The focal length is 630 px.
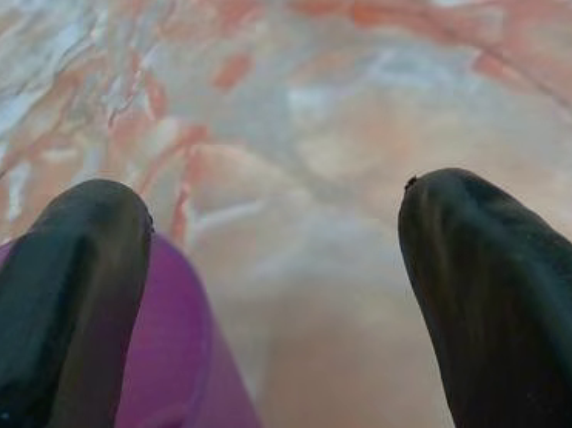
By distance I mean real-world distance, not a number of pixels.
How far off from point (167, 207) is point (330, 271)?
0.080 m

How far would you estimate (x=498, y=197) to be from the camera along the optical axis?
3.26 inches

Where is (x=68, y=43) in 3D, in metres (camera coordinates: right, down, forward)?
(-0.129, -0.100, 0.373)

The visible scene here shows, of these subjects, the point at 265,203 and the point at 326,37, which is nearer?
the point at 265,203

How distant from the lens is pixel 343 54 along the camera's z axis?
0.950ft

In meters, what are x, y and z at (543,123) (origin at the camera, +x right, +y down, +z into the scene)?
(0.091, -0.032, 0.229)

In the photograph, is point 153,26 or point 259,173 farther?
point 153,26

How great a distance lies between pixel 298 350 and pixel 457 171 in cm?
11.2

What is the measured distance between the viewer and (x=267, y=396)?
0.186m

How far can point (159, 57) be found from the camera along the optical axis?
0.332 m

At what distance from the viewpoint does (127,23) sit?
367 mm

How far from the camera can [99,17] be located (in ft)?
1.258

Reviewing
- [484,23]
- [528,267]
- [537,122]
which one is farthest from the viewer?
[484,23]

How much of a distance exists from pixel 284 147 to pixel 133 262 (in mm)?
175

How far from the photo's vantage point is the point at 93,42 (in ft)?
1.198

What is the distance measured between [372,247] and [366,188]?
2.8cm

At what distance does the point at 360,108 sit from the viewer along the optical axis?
0.262m

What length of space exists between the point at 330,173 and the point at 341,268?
0.151ft

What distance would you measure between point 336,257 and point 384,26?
131 millimetres

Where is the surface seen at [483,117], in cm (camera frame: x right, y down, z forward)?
(7.3, -3.5, 23.9)

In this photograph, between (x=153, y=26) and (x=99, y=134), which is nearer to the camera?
(x=99, y=134)

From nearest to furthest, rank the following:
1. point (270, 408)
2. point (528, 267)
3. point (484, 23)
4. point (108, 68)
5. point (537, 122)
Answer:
point (528, 267) < point (270, 408) < point (537, 122) < point (484, 23) < point (108, 68)

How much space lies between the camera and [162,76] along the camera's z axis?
320mm
